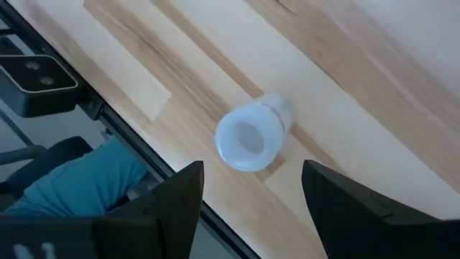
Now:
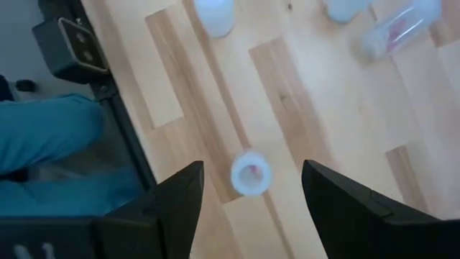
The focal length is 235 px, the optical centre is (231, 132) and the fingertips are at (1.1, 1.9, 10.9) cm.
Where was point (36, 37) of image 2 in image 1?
out of view
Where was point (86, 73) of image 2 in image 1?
[52, 98]
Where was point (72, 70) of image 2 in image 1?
[33, 103]
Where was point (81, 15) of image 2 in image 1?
[42, 42]
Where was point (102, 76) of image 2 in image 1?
[80, 93]
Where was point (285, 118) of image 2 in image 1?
[298, 24]
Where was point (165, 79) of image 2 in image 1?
[133, 61]
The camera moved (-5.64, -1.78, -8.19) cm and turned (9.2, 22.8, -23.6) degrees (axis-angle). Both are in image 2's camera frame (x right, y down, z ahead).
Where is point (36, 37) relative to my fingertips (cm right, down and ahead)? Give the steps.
In image 1: out of view, so can't triangulate
Estimated depth ≈ 18.8 cm
Right of the camera ≈ -15.9 cm
Down from the camera ≈ -7.7 cm
From the fingertips = (right, down, depth) - fingertips = (-15.9, -7.7, 18.8) - (1.1, 1.9, 10.9) = (-17.0, -9.6, 7.9) cm
Is that point where the fingertips would close? no
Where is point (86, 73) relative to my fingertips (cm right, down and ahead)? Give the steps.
In image 1: (52, 98)
Lens distortion: small
With the camera's turn undone = (52, 98) rotated by (-9.2, -22.8, 23.6) degrees = (-112, 2)
Disparity in x = -112 - 86 = -198 px
Pixels from centre = -112 - 231 = -343 px
Depth = (focal length × move right - pixels from centre × move ahead) / disparity = (235 × (-5.64) - (-343) × (-8.19)) / (-198) = (-1325.4 - 2809.17) / (-198) = -4134.57 / (-198) = 20.9 cm
Right of the camera ≈ -13.1 cm
Down from the camera ≈ -5.3 cm
From the fingertips = (right, down, depth) - fingertips = (-13.1, -5.3, 20.9) - (1.1, 1.9, 10.9) = (-14.2, -7.2, 10.0) cm
Is that point where the fingertips would close? no
